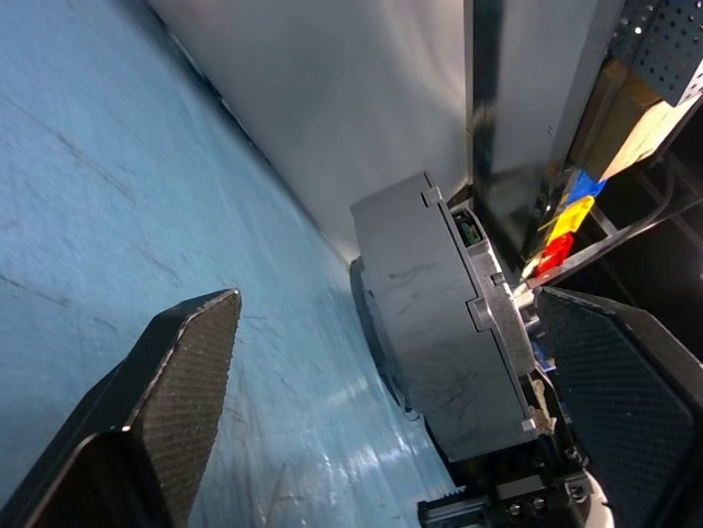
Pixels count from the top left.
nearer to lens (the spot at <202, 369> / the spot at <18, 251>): spot at <202, 369>
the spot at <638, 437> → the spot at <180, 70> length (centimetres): 56.0
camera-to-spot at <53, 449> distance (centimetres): 5.7
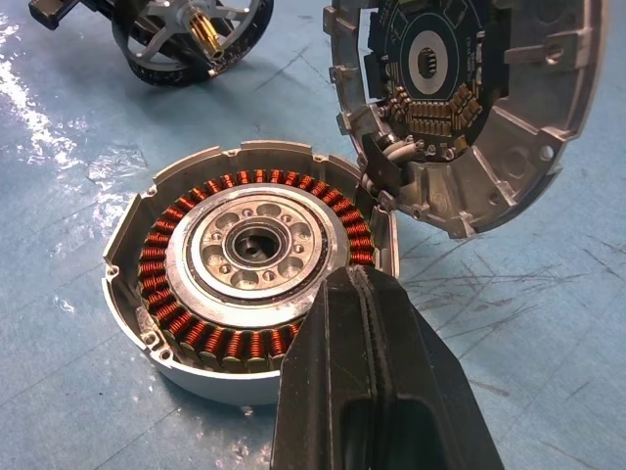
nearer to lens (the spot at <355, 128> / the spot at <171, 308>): spot at <171, 308>
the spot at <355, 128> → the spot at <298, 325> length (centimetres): 7.4
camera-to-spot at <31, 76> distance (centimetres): 25.2
